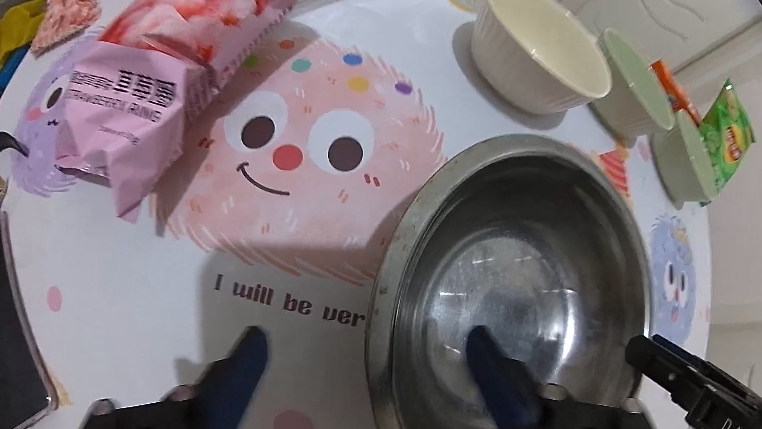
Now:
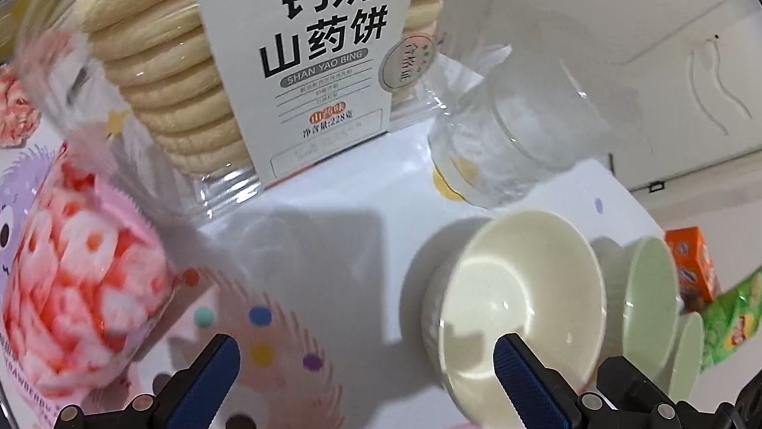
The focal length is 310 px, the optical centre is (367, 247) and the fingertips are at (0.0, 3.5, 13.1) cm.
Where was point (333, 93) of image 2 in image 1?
out of view
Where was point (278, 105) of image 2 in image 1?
out of view
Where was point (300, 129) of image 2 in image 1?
out of view
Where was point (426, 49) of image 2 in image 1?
out of view
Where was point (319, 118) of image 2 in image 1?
out of view
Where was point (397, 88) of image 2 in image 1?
out of view
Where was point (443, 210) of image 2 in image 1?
[462, 14]
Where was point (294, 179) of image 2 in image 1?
out of view
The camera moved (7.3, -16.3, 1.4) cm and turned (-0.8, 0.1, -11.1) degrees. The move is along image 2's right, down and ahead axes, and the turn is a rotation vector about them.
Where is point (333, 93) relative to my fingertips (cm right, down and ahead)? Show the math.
Match in image 1: out of view, so can't triangulate
Depth ≈ 12.6 cm
Right of the camera ≈ -1.5 cm
Down from the camera ≈ -6.9 cm
Offset = (right, down, depth) - fingertips = (-1.5, -6.9, 12.6) - (0.0, 3.5, 13.1) = (-1.5, -10.4, -0.5) cm
Would the fingertips close on that exact spot? no
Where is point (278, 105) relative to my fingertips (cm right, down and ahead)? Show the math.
Match in image 1: out of view, so can't triangulate
Depth ≈ 11.3 cm
Right of the camera ≈ -3.6 cm
Down from the camera ≈ -5.8 cm
Offset = (right, down, depth) - fingertips = (-3.6, -5.8, 11.3) - (0.0, 3.5, 13.1) = (-3.6, -9.3, -1.8) cm
Would the fingertips close on that exact spot? no
